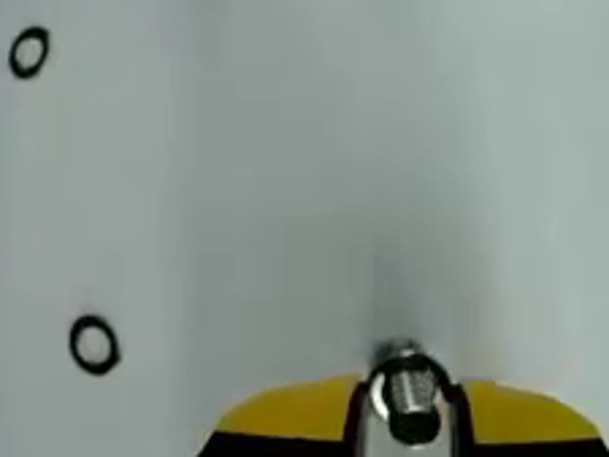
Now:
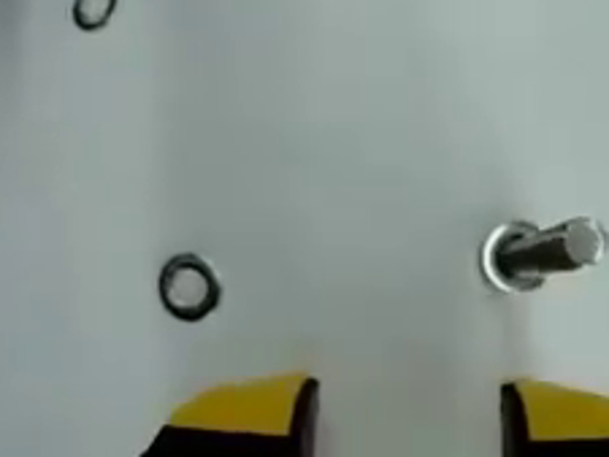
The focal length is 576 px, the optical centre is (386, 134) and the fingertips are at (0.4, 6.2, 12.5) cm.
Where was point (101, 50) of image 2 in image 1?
[34, 99]
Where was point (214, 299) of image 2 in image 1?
[117, 356]
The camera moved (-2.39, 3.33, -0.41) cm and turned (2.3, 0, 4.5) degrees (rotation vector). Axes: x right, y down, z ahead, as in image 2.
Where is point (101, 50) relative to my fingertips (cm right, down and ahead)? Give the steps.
In image 1: (34, 99)
Lens distortion: too large to triangulate
Depth by eye ≈ 17.1 cm
Right of the camera ≈ -9.4 cm
Down from the camera ≈ -2.8 cm
Offset = (right, down, depth) − fingertips = (-9.4, -2.8, 17.1) − (0.4, 6.2, 12.5) = (-9.8, -9.0, 4.6) cm
Between the fingers? no
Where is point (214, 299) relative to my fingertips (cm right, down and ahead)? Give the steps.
In image 1: (117, 356)
Lens distortion: too large to triangulate
Depth by eye ≈ 15.0 cm
Right of the camera ≈ -4.8 cm
Down from the camera ≈ 4.6 cm
Offset = (right, down, depth) − fingertips = (-4.8, 4.6, 15.0) − (0.4, 6.2, 12.5) = (-5.2, -1.6, 2.5) cm
Between the fingers? no
